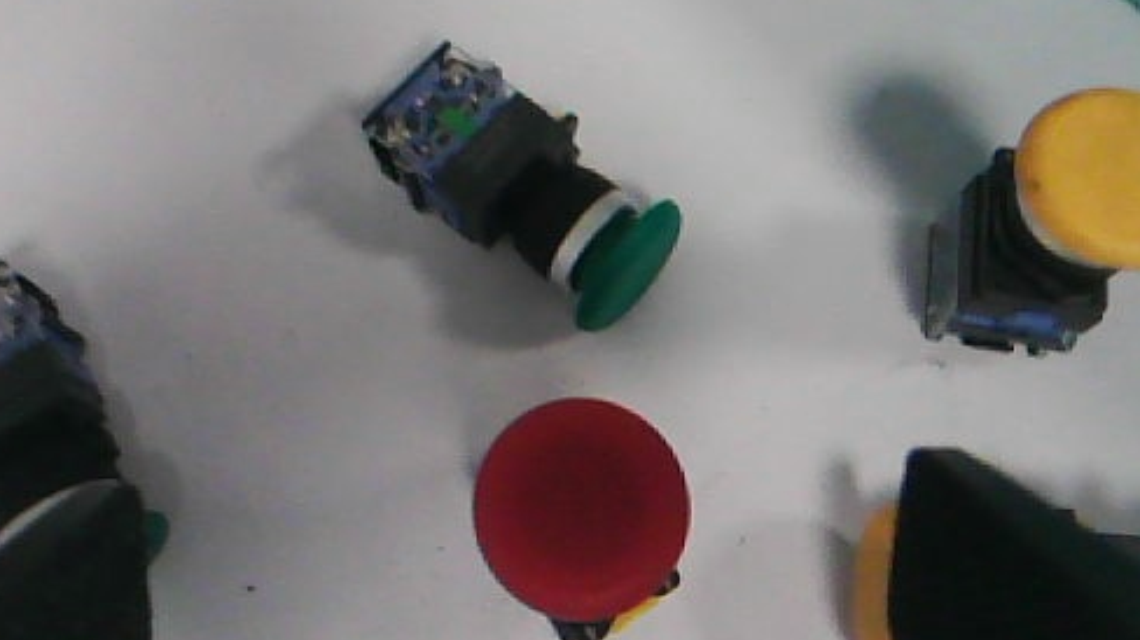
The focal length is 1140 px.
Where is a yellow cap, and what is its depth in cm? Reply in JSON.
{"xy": [1120, 174], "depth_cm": 22.7}
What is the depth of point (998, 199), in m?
0.259
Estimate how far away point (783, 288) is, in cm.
30.2
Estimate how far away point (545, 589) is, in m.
0.206
